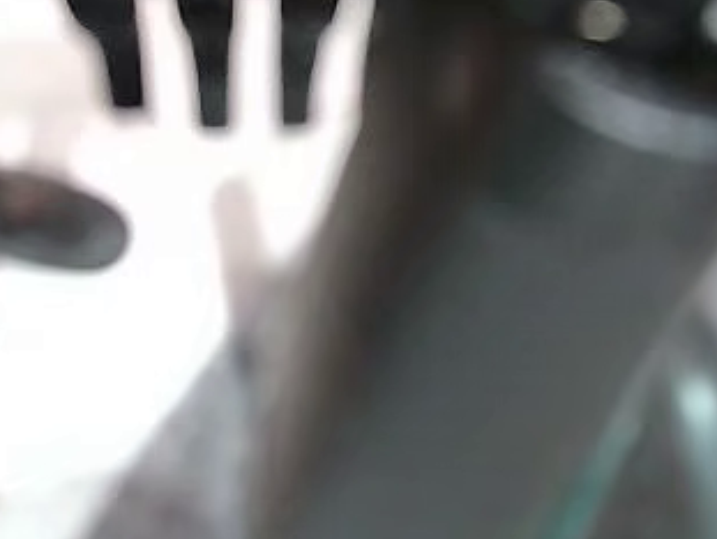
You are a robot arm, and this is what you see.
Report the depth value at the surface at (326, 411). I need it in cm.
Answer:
7.5 cm
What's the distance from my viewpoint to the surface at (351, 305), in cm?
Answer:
6.6 cm
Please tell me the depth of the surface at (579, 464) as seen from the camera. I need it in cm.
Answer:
7.4 cm
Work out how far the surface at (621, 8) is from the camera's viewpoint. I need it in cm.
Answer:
5.2 cm
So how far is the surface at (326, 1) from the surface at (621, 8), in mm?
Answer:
84 mm
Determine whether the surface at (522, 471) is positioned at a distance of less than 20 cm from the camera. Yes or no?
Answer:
yes
